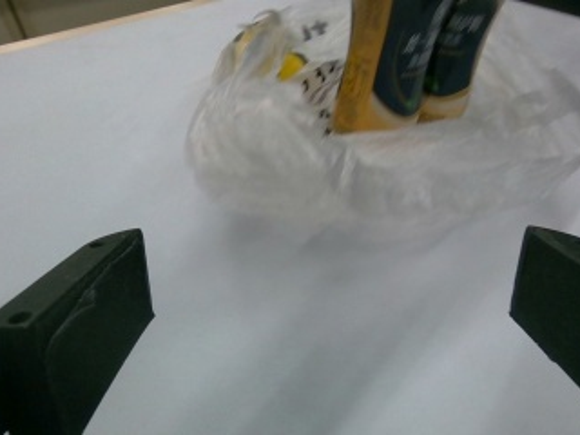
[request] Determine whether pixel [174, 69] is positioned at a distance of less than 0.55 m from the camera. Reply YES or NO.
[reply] YES
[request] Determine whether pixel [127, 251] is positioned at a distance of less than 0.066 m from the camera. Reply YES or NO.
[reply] NO
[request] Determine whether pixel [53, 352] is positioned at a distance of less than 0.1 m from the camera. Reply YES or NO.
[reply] YES
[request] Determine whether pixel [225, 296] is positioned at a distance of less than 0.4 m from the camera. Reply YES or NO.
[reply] YES
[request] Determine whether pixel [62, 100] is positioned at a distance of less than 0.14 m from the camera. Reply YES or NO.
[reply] NO
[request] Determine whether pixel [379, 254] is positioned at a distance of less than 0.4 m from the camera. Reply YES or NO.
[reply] YES
